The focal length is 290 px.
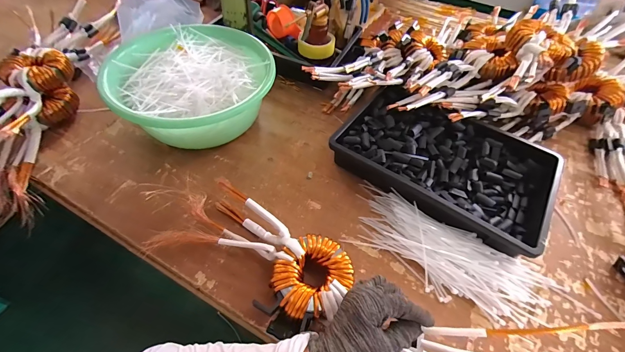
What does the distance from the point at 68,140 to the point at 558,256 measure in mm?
914

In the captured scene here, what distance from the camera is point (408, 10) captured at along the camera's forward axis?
3.397 feet

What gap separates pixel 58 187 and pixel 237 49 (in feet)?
1.387

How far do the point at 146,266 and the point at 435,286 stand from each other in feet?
4.211

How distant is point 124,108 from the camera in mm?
478

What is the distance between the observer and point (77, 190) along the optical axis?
0.510m

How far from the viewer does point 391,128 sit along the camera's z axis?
0.587 meters

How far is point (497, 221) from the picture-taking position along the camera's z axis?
491 mm

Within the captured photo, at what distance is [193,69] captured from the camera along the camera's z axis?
58.2 centimetres

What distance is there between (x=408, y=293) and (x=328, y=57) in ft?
1.942

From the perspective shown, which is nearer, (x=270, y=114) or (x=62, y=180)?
(x=62, y=180)

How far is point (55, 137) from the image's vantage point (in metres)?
0.575

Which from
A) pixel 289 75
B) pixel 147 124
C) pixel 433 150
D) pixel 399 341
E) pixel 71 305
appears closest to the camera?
pixel 399 341

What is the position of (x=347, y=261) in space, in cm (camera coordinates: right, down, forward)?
(5.2, 12.5, 42.7)

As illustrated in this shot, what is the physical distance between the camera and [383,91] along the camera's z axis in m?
0.651

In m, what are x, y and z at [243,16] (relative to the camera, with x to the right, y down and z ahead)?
(-0.166, -0.381, 0.700)

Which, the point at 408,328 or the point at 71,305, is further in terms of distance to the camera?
the point at 71,305

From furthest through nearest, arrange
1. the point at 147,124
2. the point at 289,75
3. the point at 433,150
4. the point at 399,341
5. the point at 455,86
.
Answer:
the point at 289,75, the point at 455,86, the point at 433,150, the point at 147,124, the point at 399,341

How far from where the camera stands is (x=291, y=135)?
0.637m

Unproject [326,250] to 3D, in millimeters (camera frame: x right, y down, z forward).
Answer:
(21, 110, 429)

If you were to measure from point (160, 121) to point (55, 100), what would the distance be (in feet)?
0.956

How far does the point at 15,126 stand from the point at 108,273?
105.6 centimetres

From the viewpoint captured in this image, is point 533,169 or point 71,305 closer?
point 533,169
